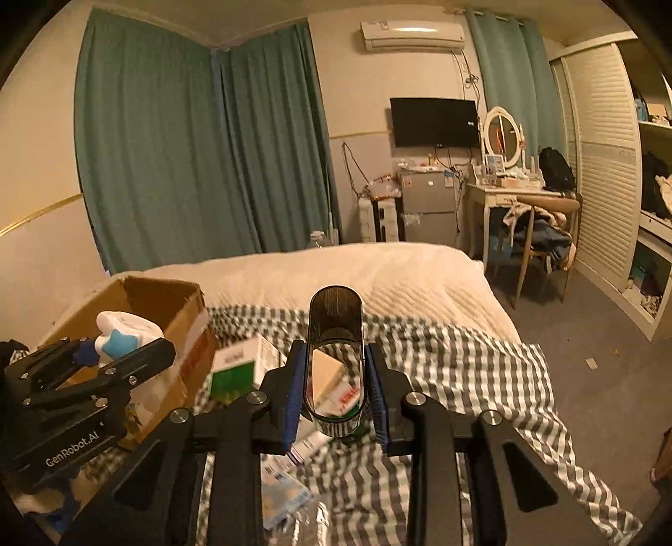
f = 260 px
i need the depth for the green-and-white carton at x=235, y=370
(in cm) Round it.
The depth of the green-and-white carton at x=235, y=370 is 31 centimetres.
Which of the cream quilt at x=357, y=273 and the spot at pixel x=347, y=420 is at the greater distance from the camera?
Between the spot at pixel x=347, y=420 and the cream quilt at x=357, y=273, the one that lies farther from the camera is the cream quilt at x=357, y=273.
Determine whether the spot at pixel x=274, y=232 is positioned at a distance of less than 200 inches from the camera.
Yes.
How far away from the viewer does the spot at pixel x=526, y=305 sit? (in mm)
The spot at pixel x=526, y=305 is at a depth of 1411 millimetres.
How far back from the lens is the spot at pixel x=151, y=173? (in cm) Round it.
Looking through the camera, the spot at pixel x=151, y=173 is about 118 centimetres away.
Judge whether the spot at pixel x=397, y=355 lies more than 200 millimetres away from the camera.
Yes.
